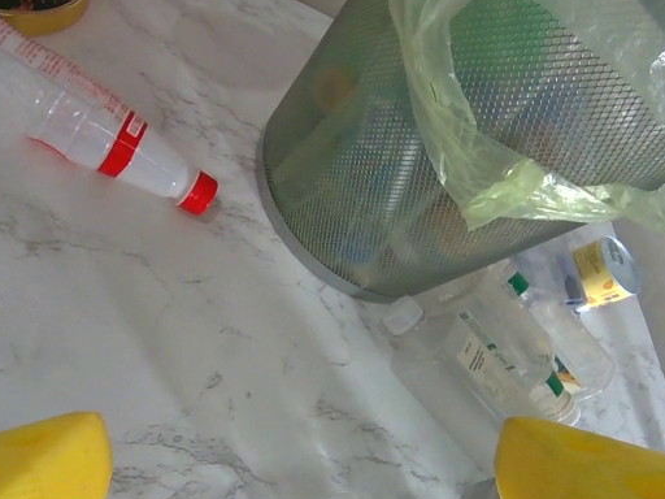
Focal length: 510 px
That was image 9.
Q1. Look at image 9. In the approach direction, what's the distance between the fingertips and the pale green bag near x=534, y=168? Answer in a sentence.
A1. The gripper's remaining advance to be level with the pale green bag near x=534, y=168 is 18.3 cm.

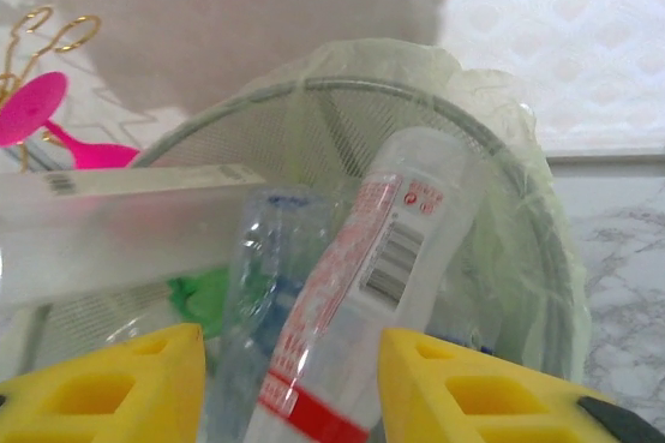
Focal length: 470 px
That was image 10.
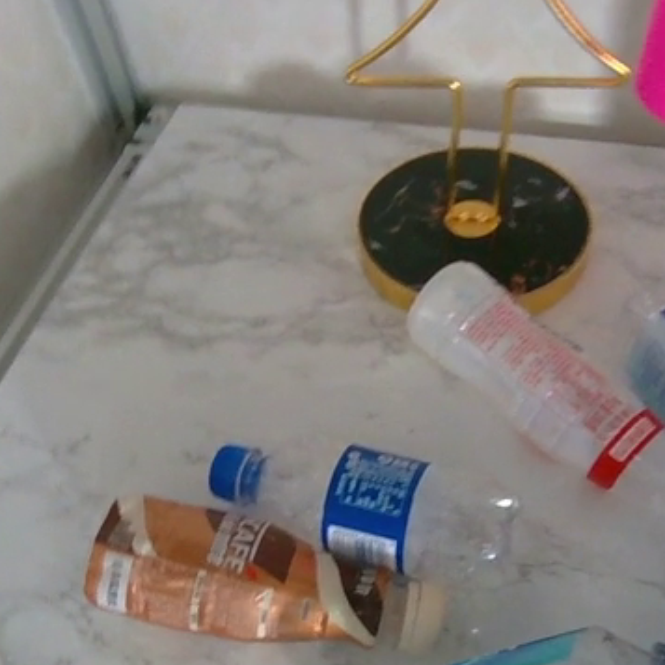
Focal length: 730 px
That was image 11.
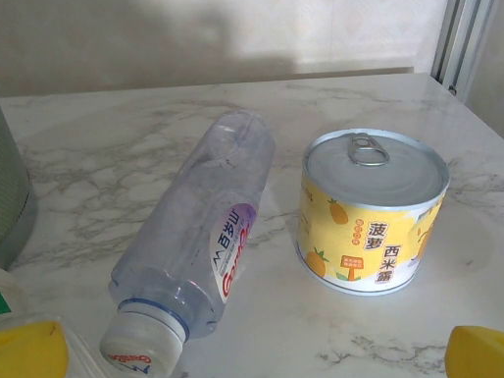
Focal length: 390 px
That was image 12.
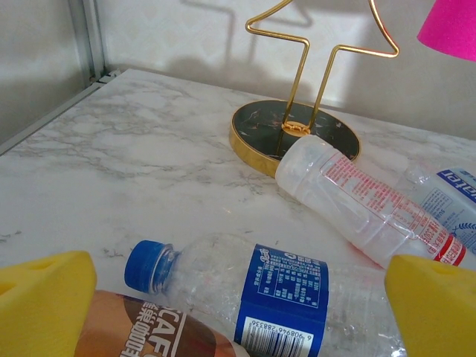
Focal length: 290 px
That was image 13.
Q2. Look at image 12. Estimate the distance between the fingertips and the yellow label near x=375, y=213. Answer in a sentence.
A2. The Euclidean distance from the gripper fingertips to the yellow label near x=375, y=213 is 10.3 cm.

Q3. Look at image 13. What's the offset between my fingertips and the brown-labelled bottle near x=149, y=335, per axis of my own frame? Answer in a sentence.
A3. Seen from the gripper's frame, the fingertips reach the brown-labelled bottle near x=149, y=335 by moving 3.7 cm left, 4.3 cm down and 0.3 cm forward.

